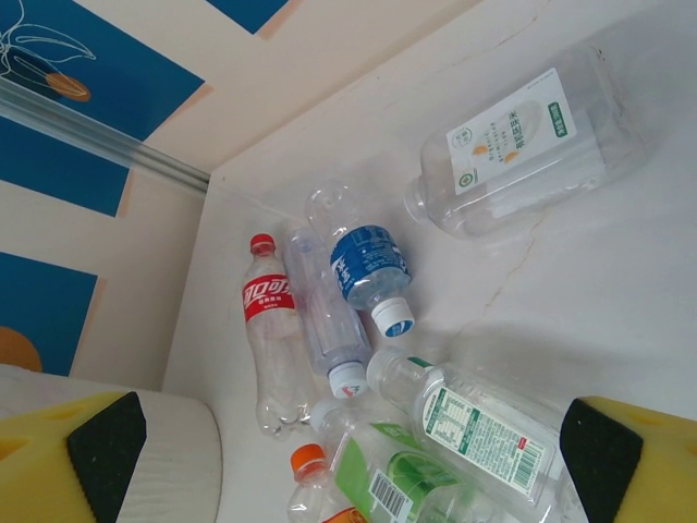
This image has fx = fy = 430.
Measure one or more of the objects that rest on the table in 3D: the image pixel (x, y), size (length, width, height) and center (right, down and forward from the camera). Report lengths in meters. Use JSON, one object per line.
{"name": "clear plastic bottle", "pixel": [566, 131], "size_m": [0.158, 0.077, 0.052], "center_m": [0.119, -0.073, 0.316]}
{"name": "clear plastic bottle", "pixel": [371, 272], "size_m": [0.155, 0.057, 0.063], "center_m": [0.020, -0.005, 0.386]}

